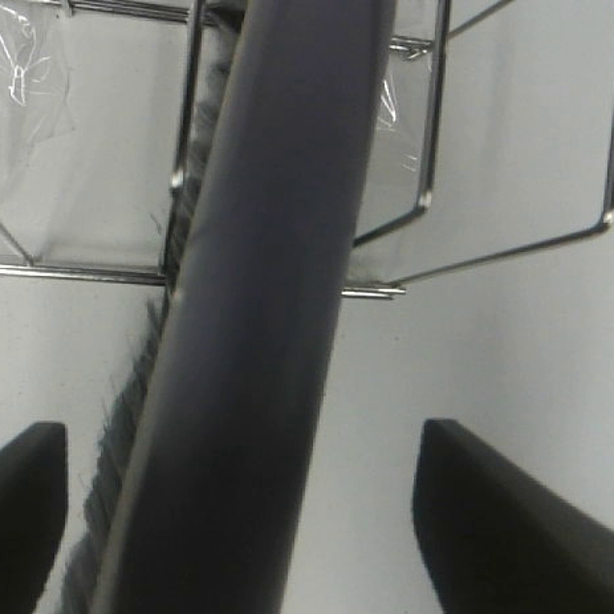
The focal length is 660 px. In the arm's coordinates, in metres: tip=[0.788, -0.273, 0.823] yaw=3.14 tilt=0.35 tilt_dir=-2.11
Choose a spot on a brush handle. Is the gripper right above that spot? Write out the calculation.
Brush handle: pixel (195, 562)
Where the gripper would land: (242, 467)
Error right in the image ~ -0.010 m
Error up in the image ~ -0.009 m
Image right, in the arm's axes = (cos(yaw), sin(yaw)) = (cos(3.14), sin(3.14)) = (-1.000, 0.002)
Image up, in the arm's axes = (-sin(yaw), cos(yaw)) = (-0.002, -1.000)
Move = error right * image right + error up * image up = -0.010 * (-1.000, 0.002) + (-0.009) * (-0.002, -1.000) = (0.010, 0.009) m
New position = tip + move = (0.788, -0.273) + (0.010, 0.009) = (0.798, -0.264) m
Length of the move = sqrt(0.010**2 + 0.009**2) = 0.013 m
Lined up (within 0.02 m)? 0.013 < 0.02, so yes
